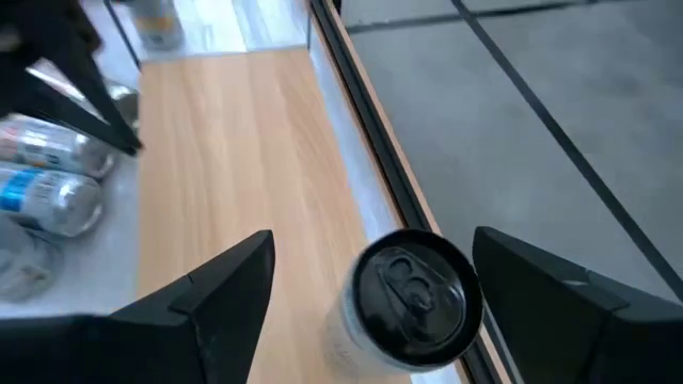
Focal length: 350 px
Query: If you stretched a string from pixel (413,355) straight to pixel (338,174), how long would it be in centimetres? Round it. Tell me briefly.
Result: Somewhere around 23 centimetres.
Query: Which is at less depth: pixel (334,168) or pixel (650,144)? Tell me briefly.
Result: It looks like pixel (334,168) is nearer.
Query: Please determine whether pixel (338,174) is closer to the camera than pixel (413,355). Return a boolean.
Result: false
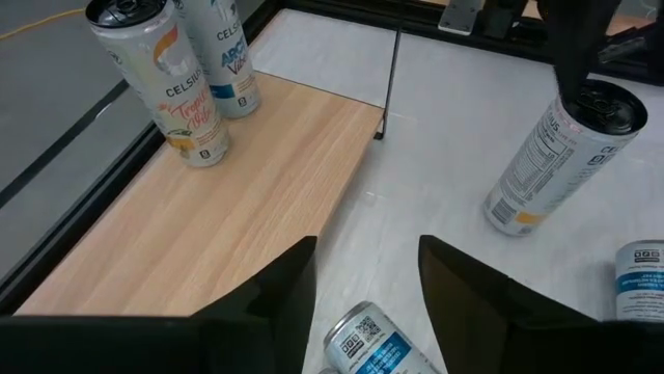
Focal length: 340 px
Query: If you stretched a string from pixel (579,122) straight to pixel (472,229), how long would it be in centimetres? Round it. Tell me briefly.
Result: Somewhere around 16 centimetres.
Query: Which is at less depth: pixel (472,229) or pixel (194,95)? Tell me briefly.
Result: It looks like pixel (194,95) is nearer.
Query: Please determine whether pixel (252,128) is closer to the camera than pixel (517,294). Return a boolean.
Result: false
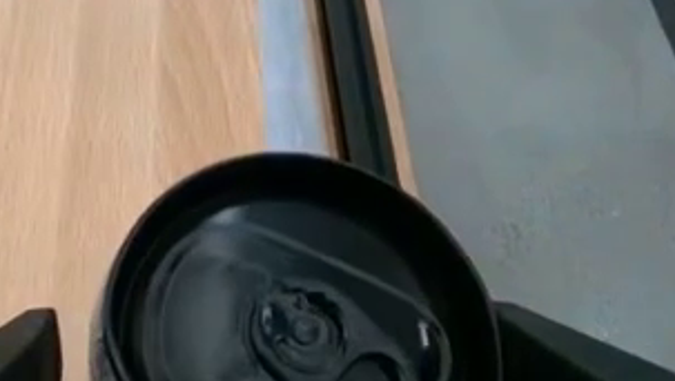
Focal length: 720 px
Query: If you stretched a string from pixel (475,152) straight to pixel (116,130), how long would it be in centimetres? Round it. Tell me briefly.
Result: Somewhere around 132 centimetres.
Query: Please determine whether pixel (116,130) is closer to the camera than pixel (602,168). Return a boolean.
Result: true
